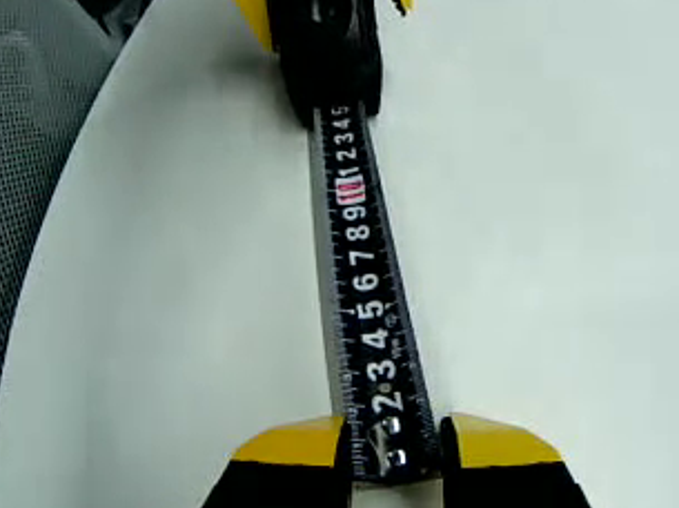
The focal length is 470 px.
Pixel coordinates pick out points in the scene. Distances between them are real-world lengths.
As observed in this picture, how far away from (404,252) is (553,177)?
0.233 ft

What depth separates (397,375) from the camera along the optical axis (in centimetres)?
12.9

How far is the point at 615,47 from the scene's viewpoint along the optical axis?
0.225 meters

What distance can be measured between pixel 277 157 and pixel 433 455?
0.467ft

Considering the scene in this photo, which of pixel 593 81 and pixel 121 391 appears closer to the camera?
pixel 121 391

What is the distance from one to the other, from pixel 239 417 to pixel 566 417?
0.099m

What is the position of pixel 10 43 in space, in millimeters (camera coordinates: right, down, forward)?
(-213, -123, 223)

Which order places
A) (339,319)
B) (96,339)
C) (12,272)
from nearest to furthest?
1. (339,319)
2. (96,339)
3. (12,272)

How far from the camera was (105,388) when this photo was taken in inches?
5.95

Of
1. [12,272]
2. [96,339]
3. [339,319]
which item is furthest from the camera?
[12,272]

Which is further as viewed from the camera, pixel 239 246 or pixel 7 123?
pixel 7 123

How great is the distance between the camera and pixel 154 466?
0.134 m

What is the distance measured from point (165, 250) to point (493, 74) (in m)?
0.179

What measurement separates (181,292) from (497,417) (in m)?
0.118

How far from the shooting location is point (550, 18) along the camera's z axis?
0.249 m

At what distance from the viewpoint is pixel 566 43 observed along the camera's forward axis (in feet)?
0.763

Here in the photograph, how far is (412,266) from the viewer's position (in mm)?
164

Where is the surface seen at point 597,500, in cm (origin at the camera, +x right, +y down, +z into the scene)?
(7.1, 7.4, 10.8)

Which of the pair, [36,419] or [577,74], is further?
[577,74]

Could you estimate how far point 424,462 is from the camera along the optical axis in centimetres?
11.2

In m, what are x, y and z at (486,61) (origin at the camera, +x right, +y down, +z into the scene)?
(0.078, -0.102, 0.228)

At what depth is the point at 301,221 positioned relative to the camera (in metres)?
0.182

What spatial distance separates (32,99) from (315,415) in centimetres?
25.5
